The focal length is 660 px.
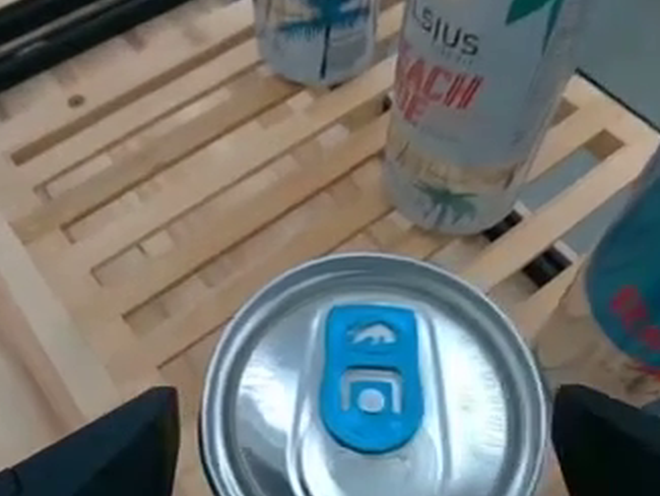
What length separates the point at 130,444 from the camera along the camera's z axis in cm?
8.2

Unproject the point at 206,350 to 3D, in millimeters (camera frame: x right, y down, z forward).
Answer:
(-48, 39, 249)

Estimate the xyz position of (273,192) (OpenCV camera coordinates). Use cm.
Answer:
(-2.5, -2.4, 28.6)

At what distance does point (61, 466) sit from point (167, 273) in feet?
0.647

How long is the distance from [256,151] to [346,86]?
55mm

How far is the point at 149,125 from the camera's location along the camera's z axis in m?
0.311

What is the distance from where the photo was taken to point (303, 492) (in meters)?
0.118

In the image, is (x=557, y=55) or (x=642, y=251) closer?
(x=642, y=251)

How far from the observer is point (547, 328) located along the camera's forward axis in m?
0.219

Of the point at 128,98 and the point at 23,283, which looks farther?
the point at 23,283

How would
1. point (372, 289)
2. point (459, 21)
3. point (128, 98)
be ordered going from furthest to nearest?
point (128, 98), point (459, 21), point (372, 289)

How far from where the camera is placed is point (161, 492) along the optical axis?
93 mm

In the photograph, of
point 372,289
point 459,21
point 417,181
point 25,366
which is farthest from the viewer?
point 25,366

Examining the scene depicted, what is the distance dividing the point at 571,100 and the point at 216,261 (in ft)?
0.607

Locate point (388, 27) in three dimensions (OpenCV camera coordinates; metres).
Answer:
(0.029, -0.110, 0.342)

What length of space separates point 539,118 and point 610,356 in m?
0.080

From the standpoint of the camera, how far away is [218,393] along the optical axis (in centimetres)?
12.9

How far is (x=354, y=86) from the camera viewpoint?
0.318m

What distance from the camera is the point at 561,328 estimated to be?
0.205 m

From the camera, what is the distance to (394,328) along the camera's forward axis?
0.134m

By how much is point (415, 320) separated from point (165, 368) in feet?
0.457

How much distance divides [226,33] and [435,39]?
0.570ft
